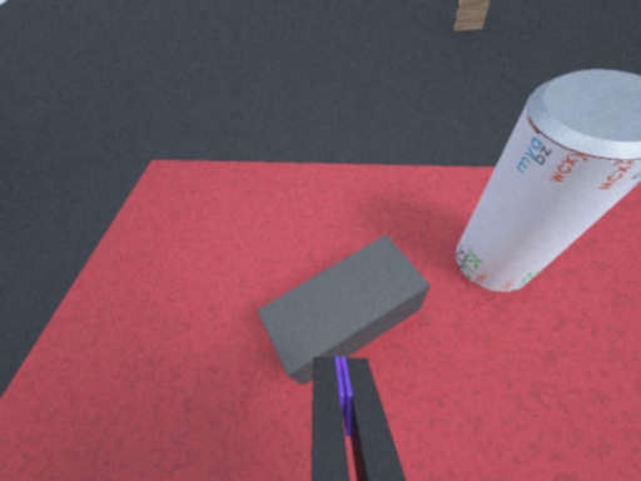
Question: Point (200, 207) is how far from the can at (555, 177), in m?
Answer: 0.283 metres

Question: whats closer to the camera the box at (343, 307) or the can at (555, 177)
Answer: the can

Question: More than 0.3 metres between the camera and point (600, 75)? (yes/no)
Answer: no

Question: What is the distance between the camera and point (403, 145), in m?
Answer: 1.309 metres

